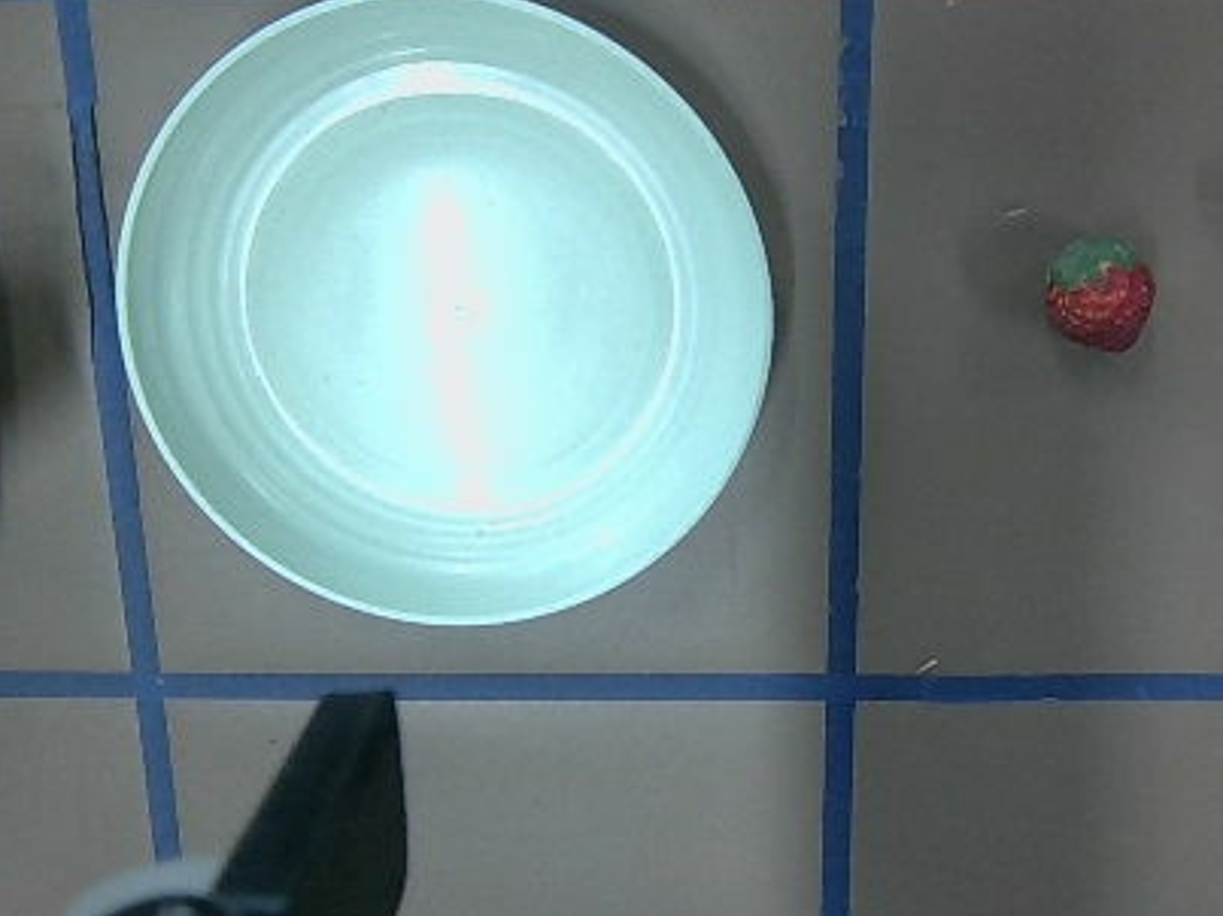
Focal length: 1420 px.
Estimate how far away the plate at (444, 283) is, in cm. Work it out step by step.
Physical size ≈ 19.7 cm
Edges: (119, 306), (769, 306)
Size in pixels = 769 − 119 = 650 px
Distance = focal length × physical size / size in pixels = 1420 × 19.7 / 650 = 43.0 cm
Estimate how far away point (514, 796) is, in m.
0.498
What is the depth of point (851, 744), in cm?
49.1
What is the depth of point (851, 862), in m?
0.503
